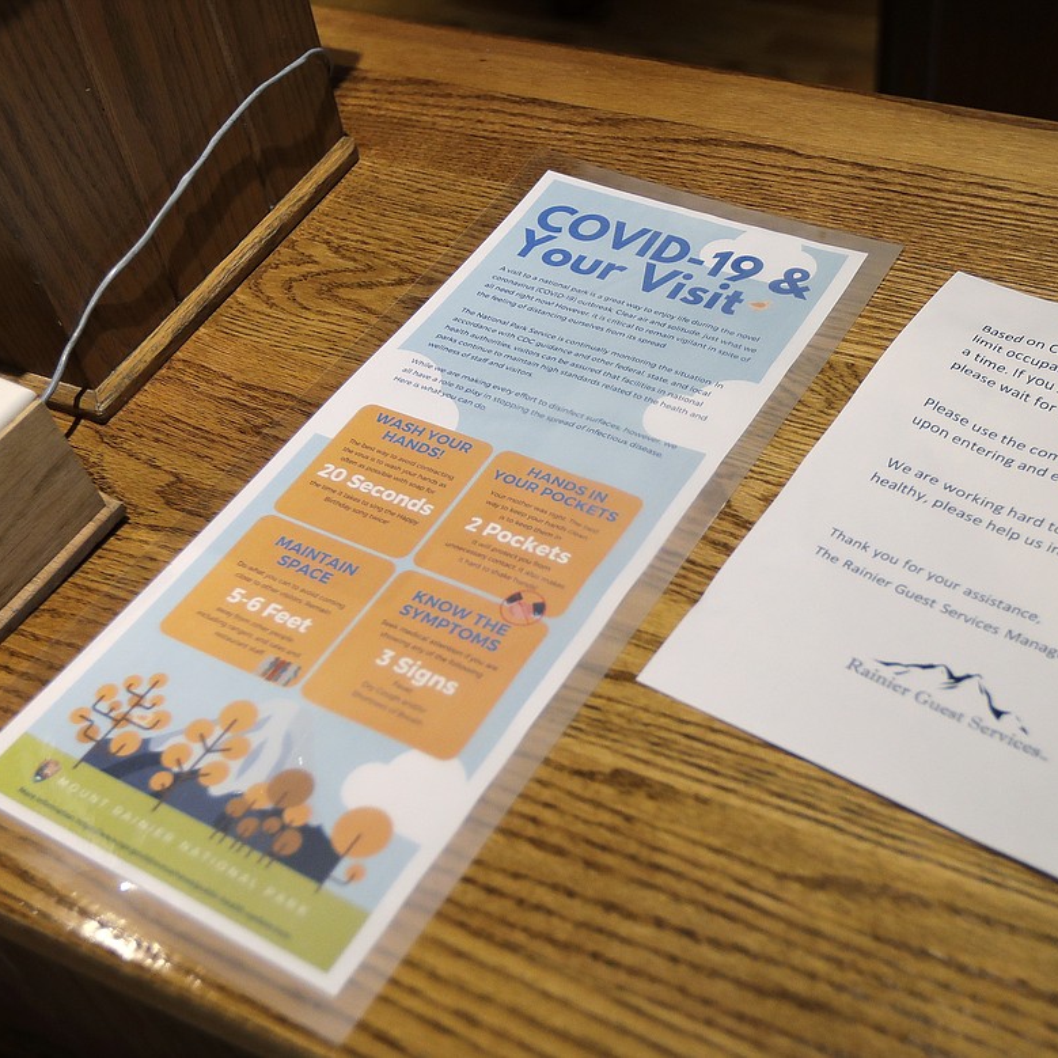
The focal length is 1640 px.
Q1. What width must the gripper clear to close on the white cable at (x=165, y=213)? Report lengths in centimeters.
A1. Around 0.4 cm, I'd say.

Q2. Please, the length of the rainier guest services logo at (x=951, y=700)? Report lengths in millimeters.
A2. Around 73 mm, longest side.

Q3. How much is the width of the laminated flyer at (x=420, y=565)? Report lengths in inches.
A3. Looks like 5.2 in.

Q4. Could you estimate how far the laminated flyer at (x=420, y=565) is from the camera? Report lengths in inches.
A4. It's about 23.6 in away.

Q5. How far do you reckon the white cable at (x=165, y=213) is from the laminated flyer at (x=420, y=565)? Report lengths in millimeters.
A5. I'd say 193 mm.

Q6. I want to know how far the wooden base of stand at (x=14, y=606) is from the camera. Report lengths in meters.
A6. That's 0.602 m.

